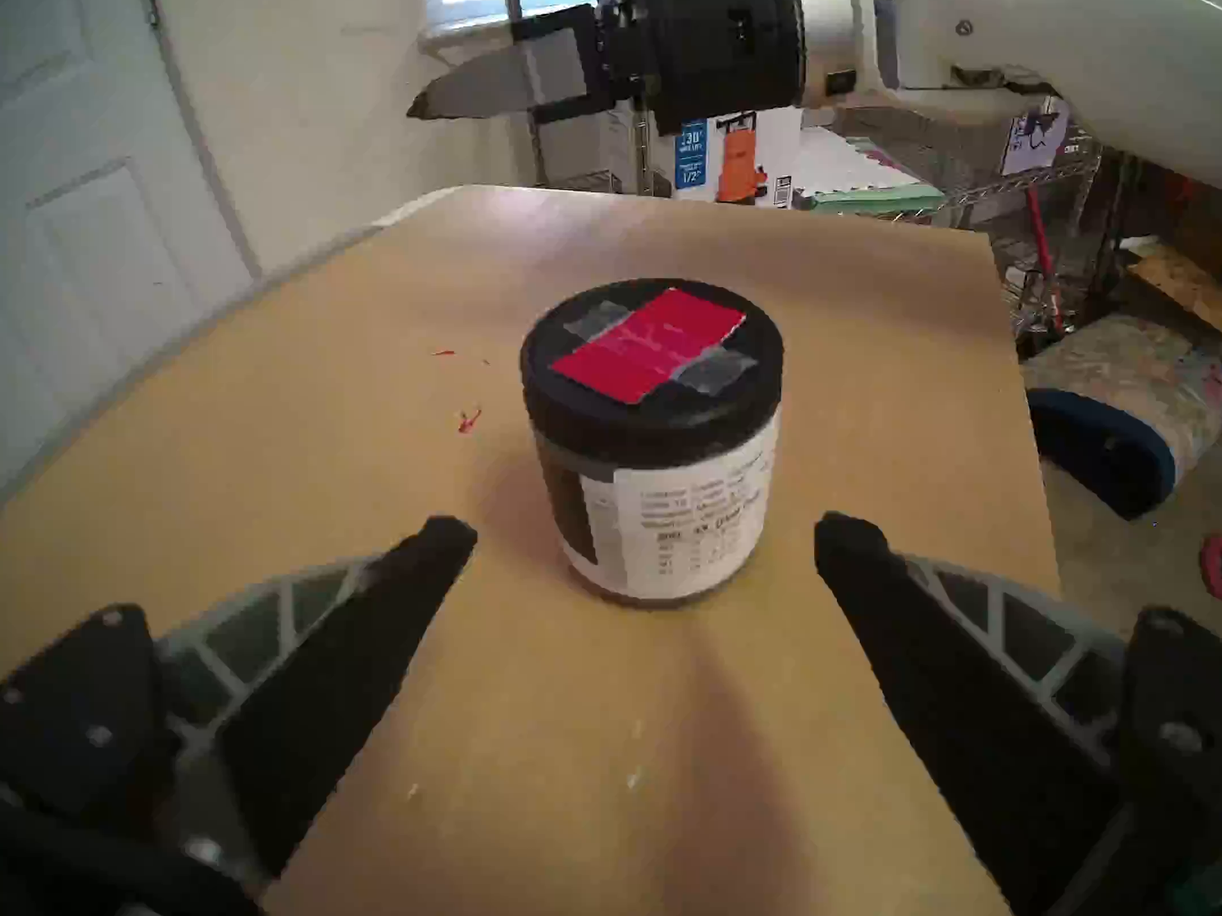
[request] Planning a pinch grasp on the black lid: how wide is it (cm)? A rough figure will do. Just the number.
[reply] 6
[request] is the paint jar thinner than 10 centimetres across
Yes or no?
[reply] yes
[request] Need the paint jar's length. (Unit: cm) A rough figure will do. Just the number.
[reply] 10
